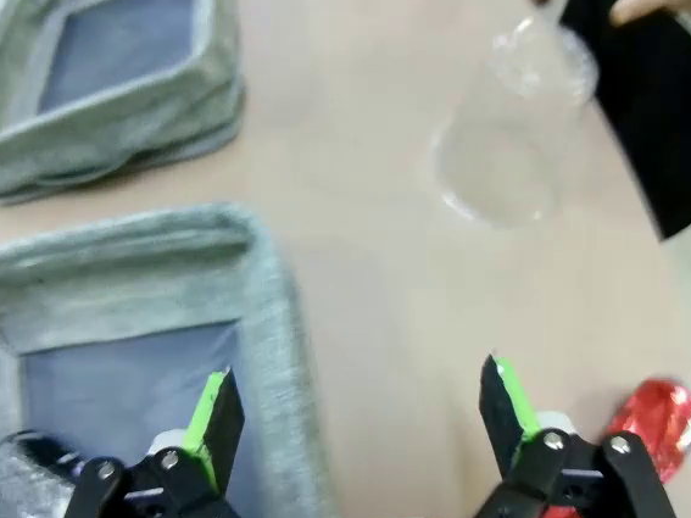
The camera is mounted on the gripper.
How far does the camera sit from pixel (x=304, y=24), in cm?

34.9 cm.

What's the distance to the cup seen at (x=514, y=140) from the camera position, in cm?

30.0 cm.

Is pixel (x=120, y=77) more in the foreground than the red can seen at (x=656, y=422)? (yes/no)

No.

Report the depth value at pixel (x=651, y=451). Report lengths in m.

0.177 m.

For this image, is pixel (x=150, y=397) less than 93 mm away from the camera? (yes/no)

No.

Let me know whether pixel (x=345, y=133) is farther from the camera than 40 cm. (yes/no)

No.

